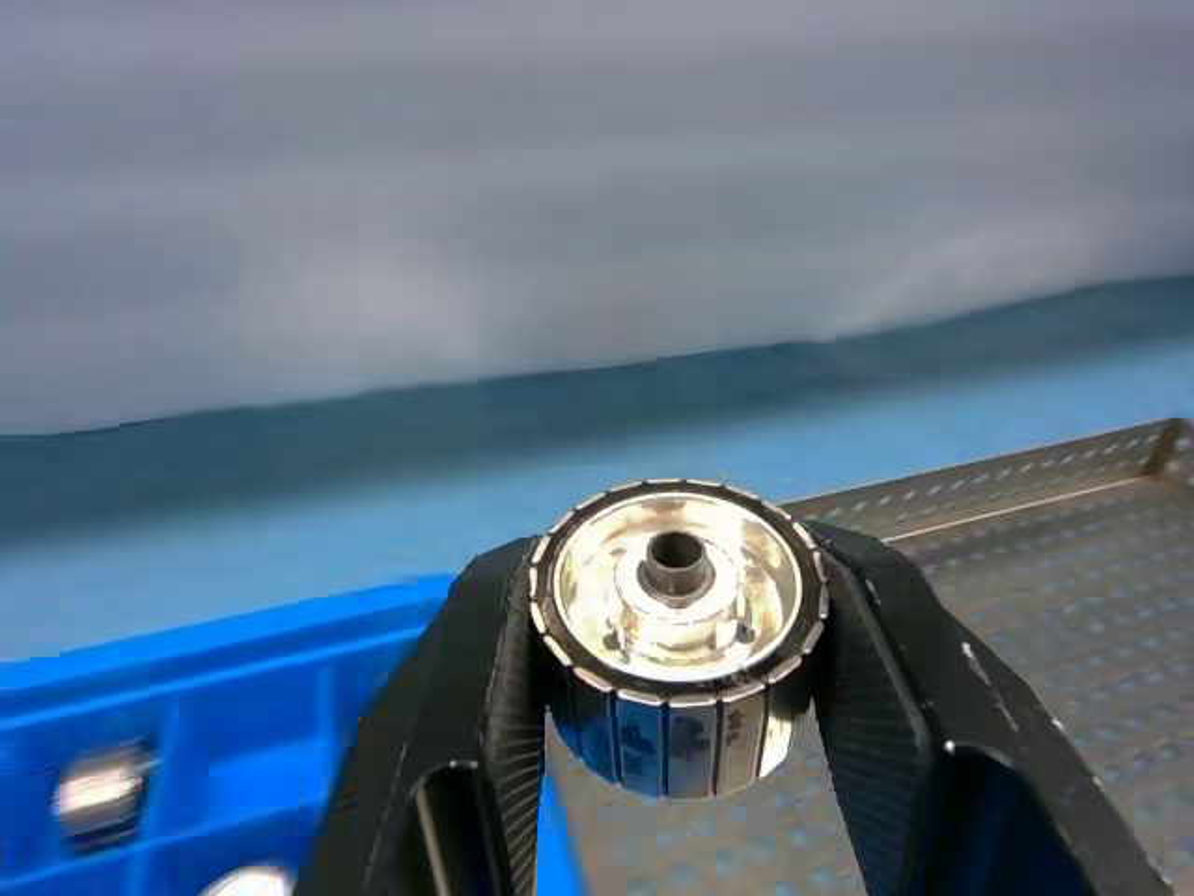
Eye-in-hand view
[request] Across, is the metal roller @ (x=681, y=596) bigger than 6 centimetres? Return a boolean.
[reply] false
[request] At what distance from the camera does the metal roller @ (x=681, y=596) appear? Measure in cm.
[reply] 8.2
